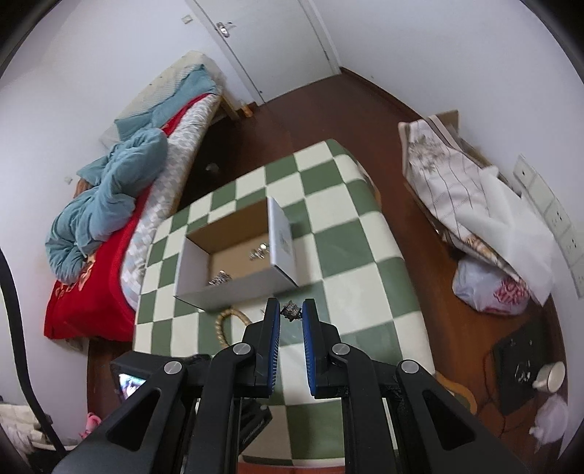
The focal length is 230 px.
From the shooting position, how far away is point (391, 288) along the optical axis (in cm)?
25.8

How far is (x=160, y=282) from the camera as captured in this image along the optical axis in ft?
1.505

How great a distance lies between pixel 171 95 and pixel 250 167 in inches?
53.40

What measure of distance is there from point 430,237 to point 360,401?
2.674 ft

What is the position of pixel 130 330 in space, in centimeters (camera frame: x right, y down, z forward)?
(-58.4, 30.2, 62.7)

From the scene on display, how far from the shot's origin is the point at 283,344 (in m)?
0.279

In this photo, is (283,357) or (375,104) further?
(375,104)

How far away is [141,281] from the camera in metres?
0.527

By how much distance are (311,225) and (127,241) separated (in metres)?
0.599

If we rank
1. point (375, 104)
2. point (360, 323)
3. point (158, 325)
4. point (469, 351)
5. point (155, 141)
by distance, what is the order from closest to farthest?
point (360, 323), point (158, 325), point (469, 351), point (155, 141), point (375, 104)

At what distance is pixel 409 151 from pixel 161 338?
0.818 metres

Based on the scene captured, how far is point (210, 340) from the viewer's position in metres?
0.327

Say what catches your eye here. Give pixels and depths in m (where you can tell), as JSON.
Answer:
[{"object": "box", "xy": [234, 288], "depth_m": 0.299}, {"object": "door", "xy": [270, 47]}, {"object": "blue quilt", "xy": [110, 204], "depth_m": 0.560}]

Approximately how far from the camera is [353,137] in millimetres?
1147

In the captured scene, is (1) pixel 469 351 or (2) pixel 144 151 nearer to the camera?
(1) pixel 469 351

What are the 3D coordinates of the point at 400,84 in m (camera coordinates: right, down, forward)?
(0.622, -0.920, 0.904)

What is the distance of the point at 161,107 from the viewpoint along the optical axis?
1.609m

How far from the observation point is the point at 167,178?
790mm
